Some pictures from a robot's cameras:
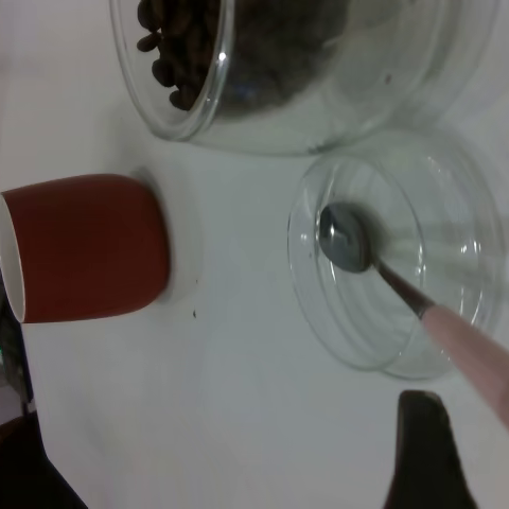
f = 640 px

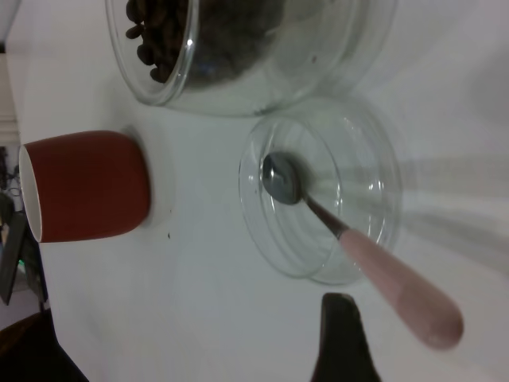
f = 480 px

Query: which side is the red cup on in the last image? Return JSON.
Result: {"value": "left"}
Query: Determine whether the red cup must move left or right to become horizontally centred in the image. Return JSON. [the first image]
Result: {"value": "right"}
